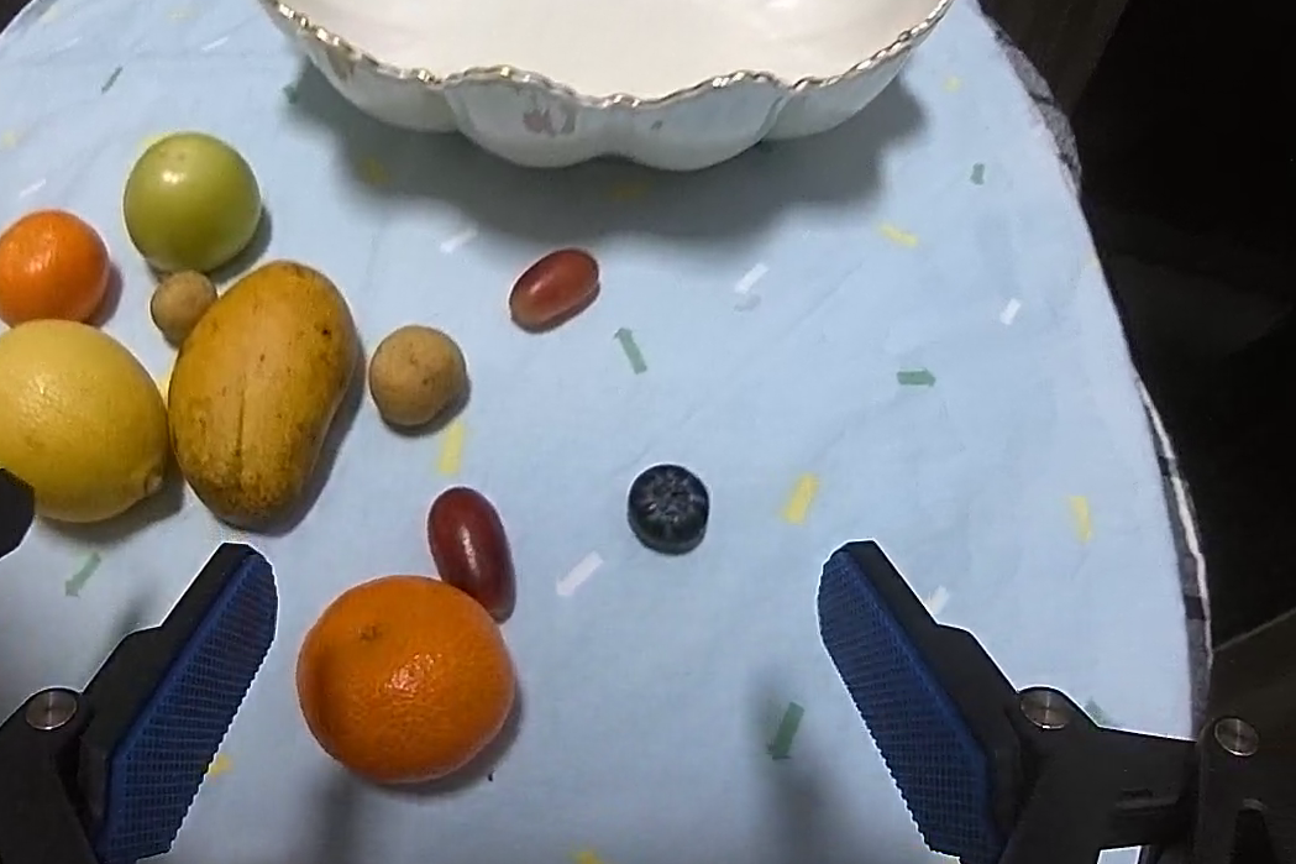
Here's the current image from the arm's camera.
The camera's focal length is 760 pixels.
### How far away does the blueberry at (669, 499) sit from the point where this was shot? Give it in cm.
around 18.6 centimeters

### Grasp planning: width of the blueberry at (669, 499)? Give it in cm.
around 2.0 centimeters

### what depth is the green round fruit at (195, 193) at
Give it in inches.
around 8.6 inches

